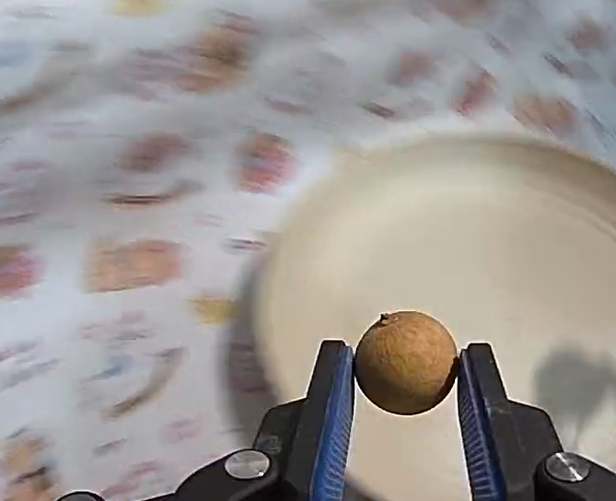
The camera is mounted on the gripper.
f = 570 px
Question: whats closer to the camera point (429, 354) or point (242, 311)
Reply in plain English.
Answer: Between point (242, 311) and point (429, 354), the nearer to the camera turns out to be point (429, 354).

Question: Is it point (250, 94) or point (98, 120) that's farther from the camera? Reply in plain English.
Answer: In this photo, of point (250, 94) and point (98, 120), the more distant one is point (250, 94).

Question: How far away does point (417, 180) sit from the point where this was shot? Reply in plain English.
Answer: The z-distance from the camera to point (417, 180) is 260 millimeters.

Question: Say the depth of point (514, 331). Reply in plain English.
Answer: The distance from the camera to point (514, 331) is 211 millimeters.

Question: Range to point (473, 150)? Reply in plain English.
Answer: Along the camera's viewing axis, point (473, 150) is 262 millimeters out.

